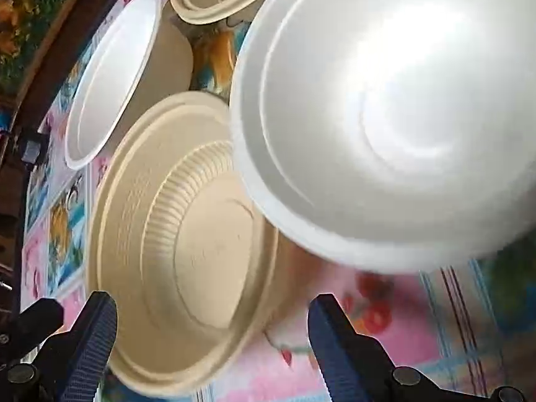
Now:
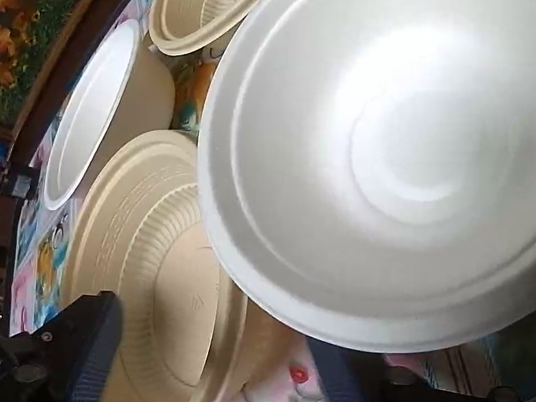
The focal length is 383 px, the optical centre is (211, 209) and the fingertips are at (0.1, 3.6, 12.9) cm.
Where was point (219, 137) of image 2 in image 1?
[248, 100]
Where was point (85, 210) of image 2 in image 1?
[112, 169]
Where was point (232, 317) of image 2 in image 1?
[263, 265]
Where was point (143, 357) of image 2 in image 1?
[168, 304]
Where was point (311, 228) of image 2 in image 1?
[332, 179]
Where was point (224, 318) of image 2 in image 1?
[256, 266]
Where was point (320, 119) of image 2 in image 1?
[337, 86]
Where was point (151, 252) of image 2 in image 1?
[173, 206]
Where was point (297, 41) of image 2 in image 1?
[316, 18]
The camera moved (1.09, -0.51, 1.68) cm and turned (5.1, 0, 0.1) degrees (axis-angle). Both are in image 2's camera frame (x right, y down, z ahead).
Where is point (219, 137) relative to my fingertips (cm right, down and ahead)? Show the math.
Same point in image 1: (248, 100)
Lens distortion: small
Corrected for the turn = (248, 100) rotated by (-5.1, 0, -0.1) degrees = (247, 136)
Shift in x = 247 - 219 = 28 px
Pixels from centre = 247 - 211 = 36 px
Depth = (focal length * move right - pixels from centre * move ahead) / shift = (383 * 1.09 - 36 * 1.68) / 28 = (417.47 - 60.48) / 28 = 356.99 / 28 = 12.7 cm
Right of the camera = (x - centre x) * depth / focal length = (219 - 211) * 12.7 / 383 = 0.3 cm
Down from the camera = (y - centre y) * depth / focal length = (137 - 209) * 12.7 / 383 = -2.4 cm
Offset = (right, down, depth) - fingertips = (0.3, -2.4, 12.7) - (0.1, 3.6, 12.9) = (0.2, -6.0, -0.2) cm
Between the fingers? no
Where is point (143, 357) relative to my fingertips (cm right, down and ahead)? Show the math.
Same point in image 1: (168, 304)
Lens distortion: too large to triangulate
Estimated depth: about 18.0 cm
Right of the camera: about -3.4 cm
Down from the camera: about 7.5 cm
Offset = (right, down, depth) - fingertips = (-3.4, 7.5, 18.0) - (0.1, 3.6, 12.9) = (-3.5, 3.9, 5.1) cm
Between the fingers? no
